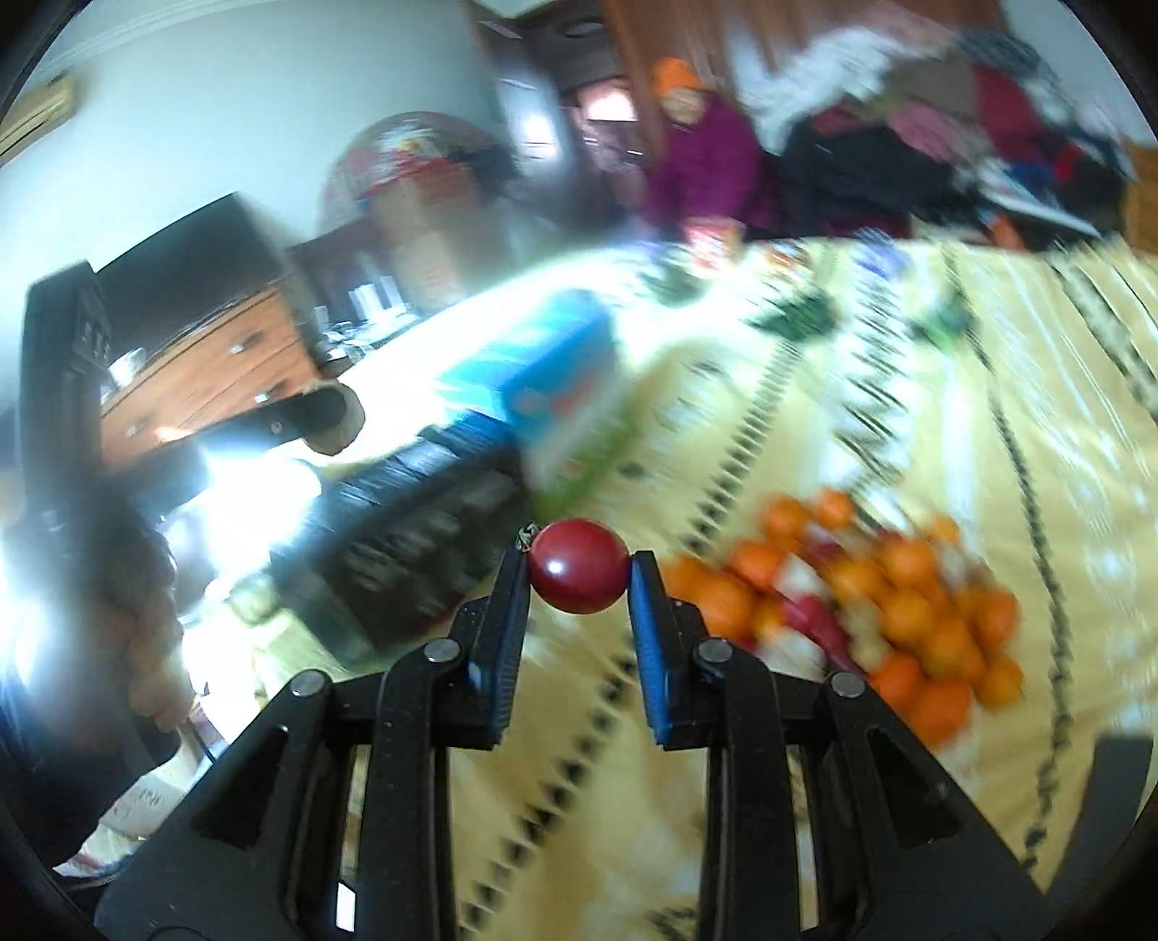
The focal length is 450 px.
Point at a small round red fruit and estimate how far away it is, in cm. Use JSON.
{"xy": [577, 567], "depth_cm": 10.8}
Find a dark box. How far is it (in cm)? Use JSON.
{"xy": [413, 536], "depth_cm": 25.9}
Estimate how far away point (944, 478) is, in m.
0.307
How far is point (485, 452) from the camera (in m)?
0.288
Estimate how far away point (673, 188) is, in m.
1.493
